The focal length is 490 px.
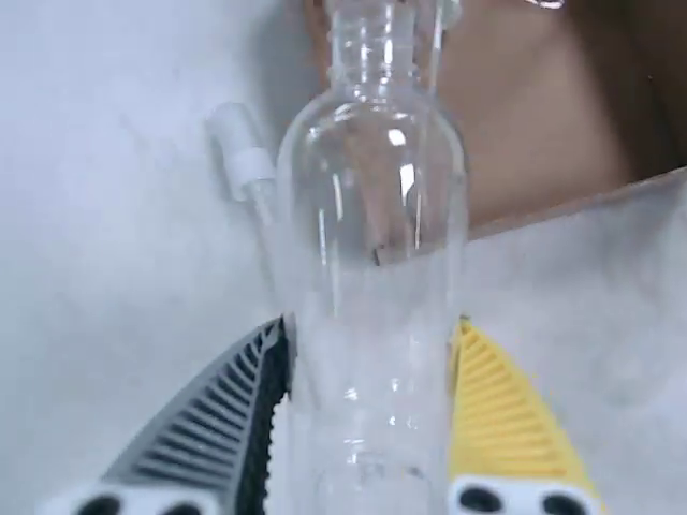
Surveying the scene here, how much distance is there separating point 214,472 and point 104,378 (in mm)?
171

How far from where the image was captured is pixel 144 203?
0.766 ft

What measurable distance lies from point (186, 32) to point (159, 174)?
7.2 centimetres

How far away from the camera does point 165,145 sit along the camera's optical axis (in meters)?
0.23

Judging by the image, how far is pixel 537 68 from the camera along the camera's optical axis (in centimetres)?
22.0

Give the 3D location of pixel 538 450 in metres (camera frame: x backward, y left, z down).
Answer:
(-0.084, -0.035, 0.034)

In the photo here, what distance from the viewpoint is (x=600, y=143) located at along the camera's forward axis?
0.22 meters

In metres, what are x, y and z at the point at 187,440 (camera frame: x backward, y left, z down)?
(-0.086, 0.026, 0.033)

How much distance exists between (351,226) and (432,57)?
6.00 inches

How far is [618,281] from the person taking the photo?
212 mm

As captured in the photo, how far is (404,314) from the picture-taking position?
10.6 cm

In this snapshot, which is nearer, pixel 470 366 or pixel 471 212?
pixel 470 366

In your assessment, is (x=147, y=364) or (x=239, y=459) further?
(x=147, y=364)

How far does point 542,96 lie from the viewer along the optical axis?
219 millimetres

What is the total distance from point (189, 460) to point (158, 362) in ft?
0.51

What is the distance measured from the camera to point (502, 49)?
0.22m
